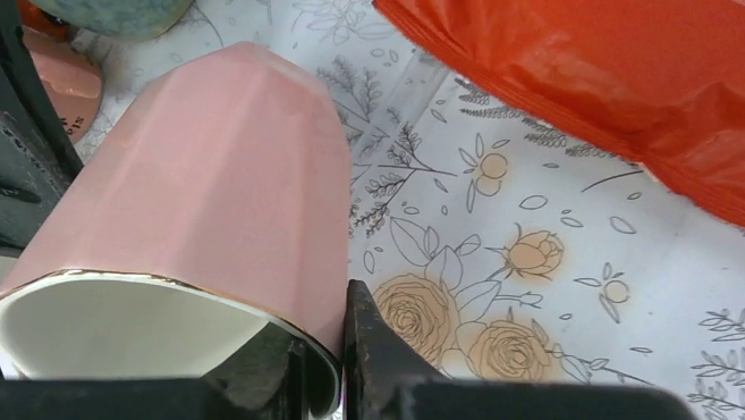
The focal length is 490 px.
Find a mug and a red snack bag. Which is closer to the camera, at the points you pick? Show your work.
Mug: pixel (185, 253), depth ~ 9.3 cm
Red snack bag: pixel (640, 44), depth ~ 15.8 cm
Compare the depths: 9.3 < 15.8
Closer to the camera: mug
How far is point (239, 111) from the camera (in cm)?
12.2
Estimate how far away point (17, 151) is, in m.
0.145
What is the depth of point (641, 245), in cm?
16.9
